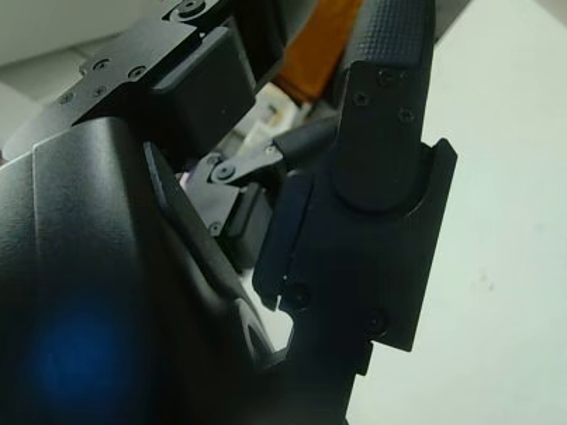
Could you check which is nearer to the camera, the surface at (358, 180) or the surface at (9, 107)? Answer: The surface at (358, 180)
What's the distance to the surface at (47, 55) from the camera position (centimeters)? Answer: Roughly 271.2 cm
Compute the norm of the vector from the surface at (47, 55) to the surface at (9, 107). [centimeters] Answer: Roughly 59.8 cm
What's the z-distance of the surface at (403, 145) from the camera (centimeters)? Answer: Roughly 7.4 cm
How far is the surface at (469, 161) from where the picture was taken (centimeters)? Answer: Roughly 33.2 cm
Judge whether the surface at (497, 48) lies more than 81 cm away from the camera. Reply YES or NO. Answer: NO
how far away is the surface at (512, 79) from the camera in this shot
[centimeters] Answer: Roughly 33.5 cm
